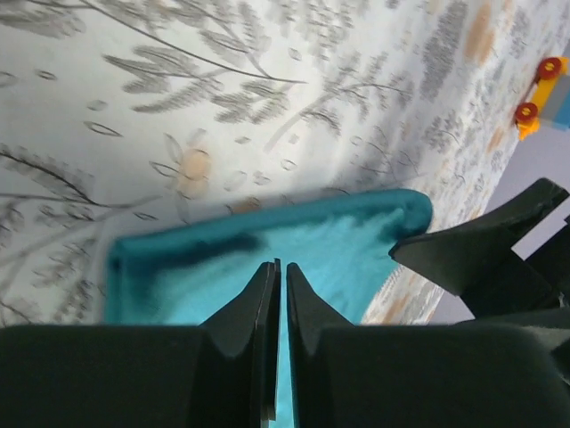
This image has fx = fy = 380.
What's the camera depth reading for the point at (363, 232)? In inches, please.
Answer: The distance between the camera and the point at (363, 232) comes out to 9.0 in.
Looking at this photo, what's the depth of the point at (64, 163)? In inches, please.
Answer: From the lens, the point at (64, 163) is about 3.6 in away.
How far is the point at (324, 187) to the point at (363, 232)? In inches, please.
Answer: Straight-line distance, the point at (324, 187) to the point at (363, 232): 1.9 in.
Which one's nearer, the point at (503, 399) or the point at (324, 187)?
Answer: For the point at (503, 399) versus the point at (324, 187), closer to the camera is the point at (503, 399).
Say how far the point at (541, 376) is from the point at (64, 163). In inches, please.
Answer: The point at (541, 376) and the point at (64, 163) sit about 3.9 in from each other.
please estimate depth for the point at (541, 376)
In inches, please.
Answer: The depth of the point at (541, 376) is 1.2 in.
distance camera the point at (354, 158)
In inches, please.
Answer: Along the camera's viewing axis, the point at (354, 158) is 8.2 in out.
